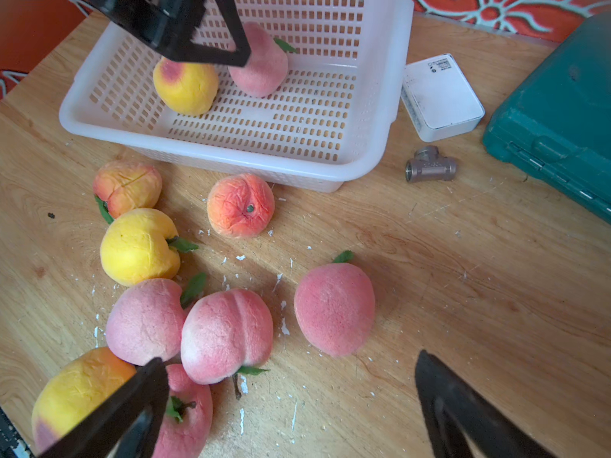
Input: I need to know: is the basket at (235, 159) over 14 in from the camera?
Output: no
Input: Need depth of the lone pink peach at (333, 309) from the camera. Use inches.
Output: 8.3
Input: How far does the metal tee fitting at (429, 168) lie from the point of view of this shot? Use inches.
Output: 11.5
Input: How far back from the lens is point (218, 210)? Use inches.
Output: 9.9
Input: i need the depth for point (307, 215)
Use inches.
Output: 12.3
Input: How far from the camera would you say point (520, 243) is? Use inches.
Output: 11.0
Input: What's farther from the viewpoint: point (335, 381) or point (477, 154)?
Output: point (477, 154)
